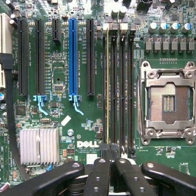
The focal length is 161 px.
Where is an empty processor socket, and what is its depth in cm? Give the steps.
Pixel: (169, 102)
Endpoints: (168, 69), (169, 137)
Apparent size = √((169 − 168)² + (137 − 69)²) = 68 px
Real size ≈ 8.4 cm
Depth = focal length × real size ÷ apparent size = 161 × 8.4 ÷ 68 = 19.9 cm
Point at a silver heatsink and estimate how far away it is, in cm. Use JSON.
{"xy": [39, 145], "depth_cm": 19.1}
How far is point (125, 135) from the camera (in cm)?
19.6
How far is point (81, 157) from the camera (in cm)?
20.0
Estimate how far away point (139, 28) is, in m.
0.197
